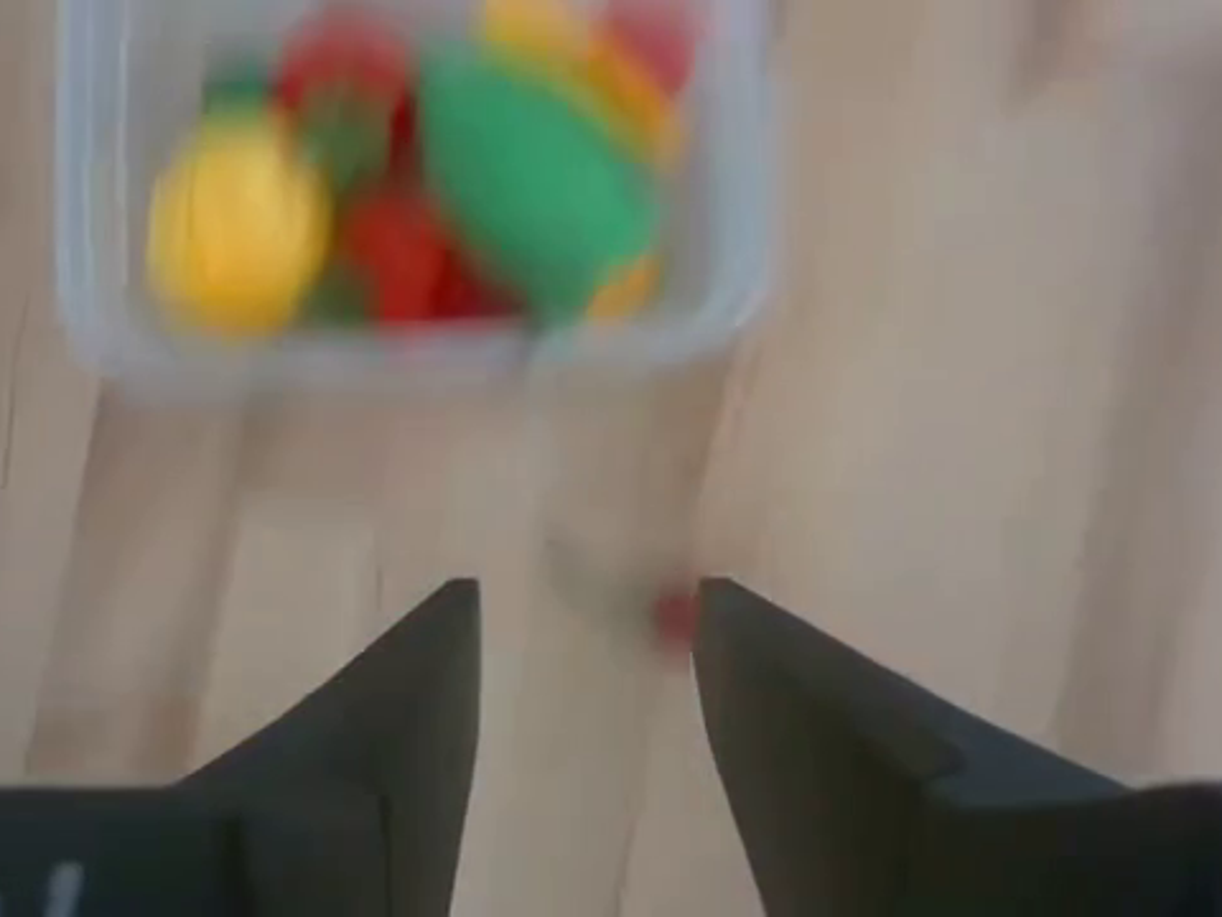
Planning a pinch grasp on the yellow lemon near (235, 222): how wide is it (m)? I'd estimate 0.044 m.
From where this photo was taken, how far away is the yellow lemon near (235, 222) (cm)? Its depth is about 20.1 cm.
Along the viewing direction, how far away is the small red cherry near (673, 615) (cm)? It's about 23.9 cm away.
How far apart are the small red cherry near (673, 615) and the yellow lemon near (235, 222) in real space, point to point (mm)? Just about 158 mm.
